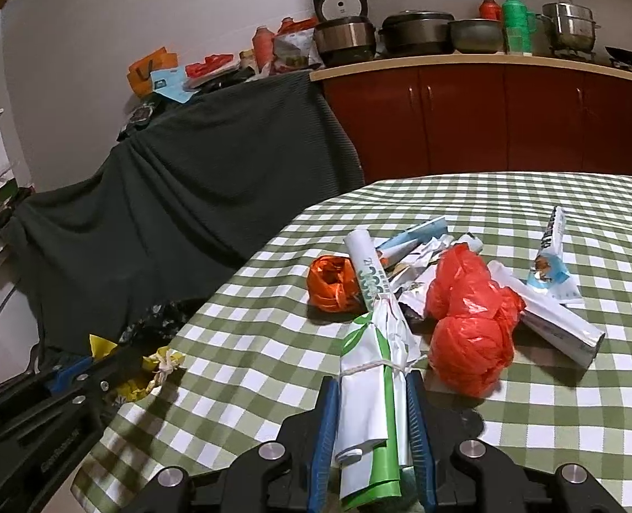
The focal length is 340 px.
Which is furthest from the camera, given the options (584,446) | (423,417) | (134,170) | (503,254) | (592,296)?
(134,170)

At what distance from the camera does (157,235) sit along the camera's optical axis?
4.694 feet

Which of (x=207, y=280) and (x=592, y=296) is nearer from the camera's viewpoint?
(x=592, y=296)

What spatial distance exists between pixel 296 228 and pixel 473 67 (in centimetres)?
110.4

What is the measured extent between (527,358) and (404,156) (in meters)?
1.202

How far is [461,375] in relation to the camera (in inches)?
5.62

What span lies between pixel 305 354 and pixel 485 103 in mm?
1261

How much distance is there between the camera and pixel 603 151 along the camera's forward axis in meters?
1.024

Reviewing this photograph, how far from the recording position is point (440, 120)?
115.5 centimetres

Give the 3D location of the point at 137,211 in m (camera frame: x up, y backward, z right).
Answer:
(0.228, -1.398, -0.827)

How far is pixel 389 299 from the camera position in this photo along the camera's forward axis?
13.6 centimetres

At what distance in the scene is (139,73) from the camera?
4.936 ft

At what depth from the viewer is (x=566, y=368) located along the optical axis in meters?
0.146

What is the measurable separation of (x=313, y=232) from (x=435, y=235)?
139 mm

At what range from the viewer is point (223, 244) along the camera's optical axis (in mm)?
1450

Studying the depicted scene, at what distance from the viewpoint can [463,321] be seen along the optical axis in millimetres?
150

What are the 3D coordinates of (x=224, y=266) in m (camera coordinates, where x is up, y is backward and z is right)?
(-0.039, -1.521, -0.423)

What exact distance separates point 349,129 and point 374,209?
952 mm

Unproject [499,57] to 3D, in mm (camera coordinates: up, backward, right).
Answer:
(781, -975, 635)

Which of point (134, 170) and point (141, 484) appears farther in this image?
point (134, 170)

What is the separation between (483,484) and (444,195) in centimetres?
41.7

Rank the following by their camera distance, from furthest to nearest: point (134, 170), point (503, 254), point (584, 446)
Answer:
point (134, 170)
point (503, 254)
point (584, 446)

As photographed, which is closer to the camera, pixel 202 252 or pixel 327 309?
pixel 327 309
